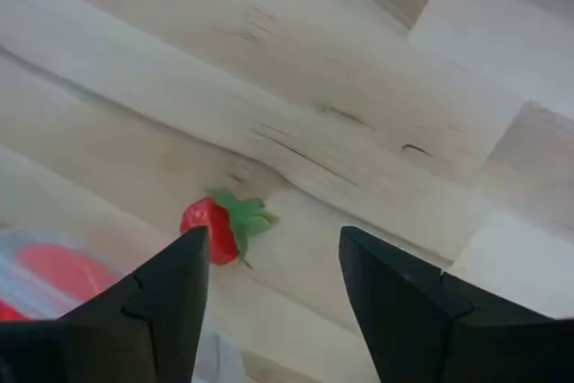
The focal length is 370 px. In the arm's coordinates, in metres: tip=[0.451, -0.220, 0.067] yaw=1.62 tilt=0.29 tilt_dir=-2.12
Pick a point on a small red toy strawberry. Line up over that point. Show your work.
Small red toy strawberry: at (234, 219)
Where the gripper would land: (307, 191)
Offset right in the picture ≈ -0.032 m
Offset up in the picture ≈ -0.011 m
Picture right, in the arm's axes = (cos(yaw), sin(yaw)) = (cos(1.62), sin(1.62)) = (-0.049, 0.999)
Picture up, in the arm's axes = (-sin(yaw), cos(yaw)) = (-0.999, -0.049)
Move = offset right · picture right + offset up · picture up = -0.032 · (-0.049, 0.999) + (-0.011) · (-0.999, -0.049) = (0.013, -0.031) m
New position = tip + move = (0.451, -0.220) + (0.013, -0.031) = (0.464, -0.251) m
Length of the move = √(0.013² + (-0.031)²) = 0.034 m
Already lined up (within 0.02 m)? 0.034 ≥ 0.02, so no
